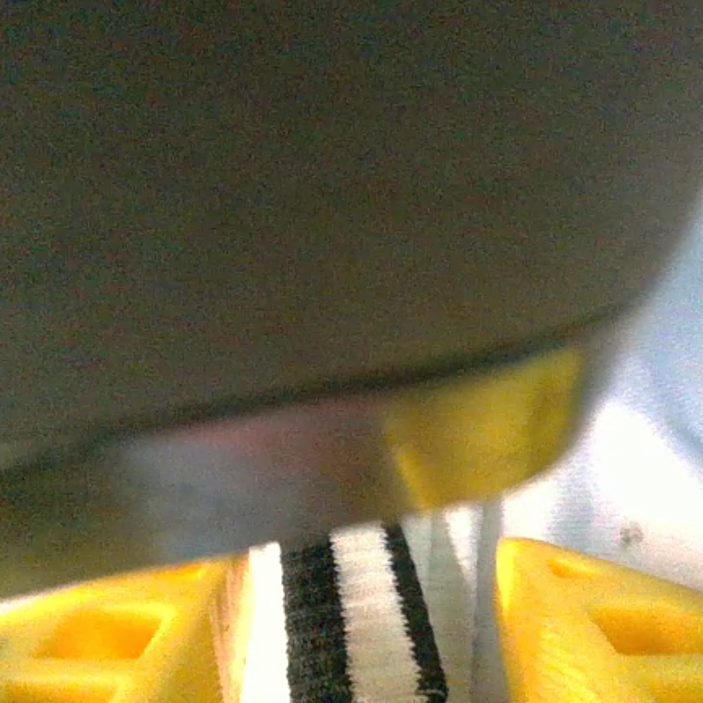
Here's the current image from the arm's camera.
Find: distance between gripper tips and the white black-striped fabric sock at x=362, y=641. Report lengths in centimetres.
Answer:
1.3 centimetres.
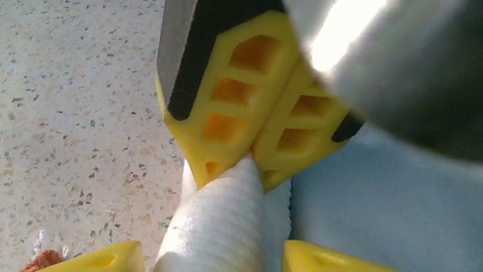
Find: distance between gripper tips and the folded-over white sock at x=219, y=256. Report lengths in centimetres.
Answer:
0.5 centimetres.
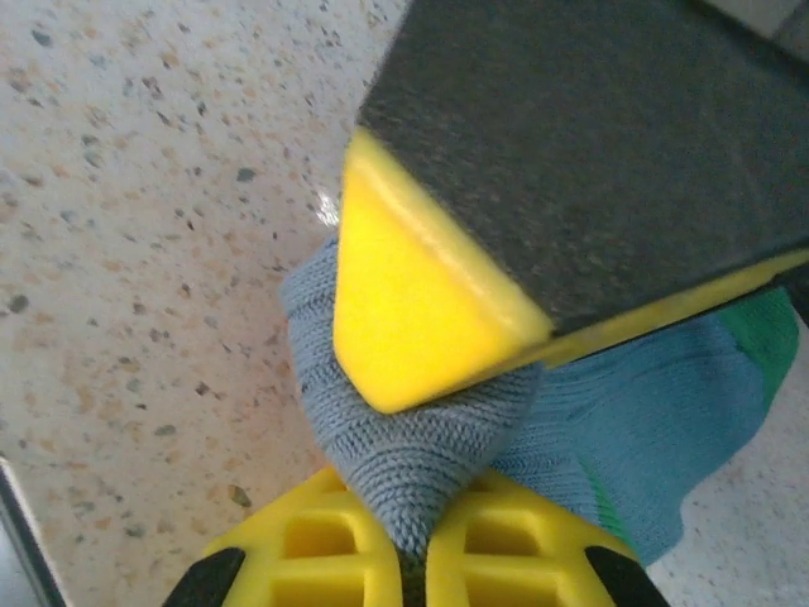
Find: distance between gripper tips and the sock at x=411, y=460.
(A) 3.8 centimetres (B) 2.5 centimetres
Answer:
B
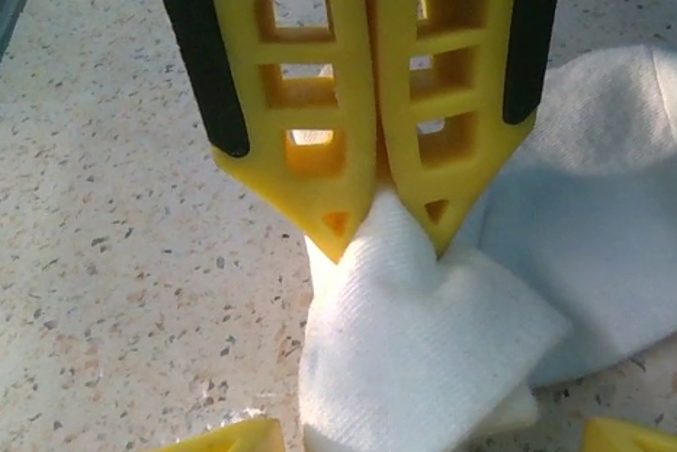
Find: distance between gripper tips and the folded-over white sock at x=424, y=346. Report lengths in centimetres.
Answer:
1.8 centimetres.
